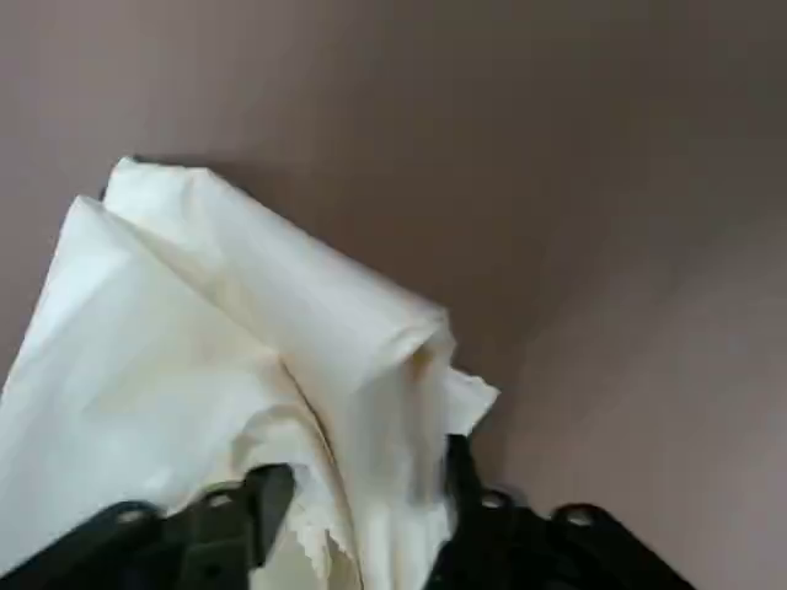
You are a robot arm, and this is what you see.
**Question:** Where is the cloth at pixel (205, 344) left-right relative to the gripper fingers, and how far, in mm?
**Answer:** left 56 mm

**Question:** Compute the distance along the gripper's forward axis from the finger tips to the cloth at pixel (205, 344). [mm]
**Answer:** approx. 8 mm

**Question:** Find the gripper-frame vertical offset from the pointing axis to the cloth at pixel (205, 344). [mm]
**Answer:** up 35 mm

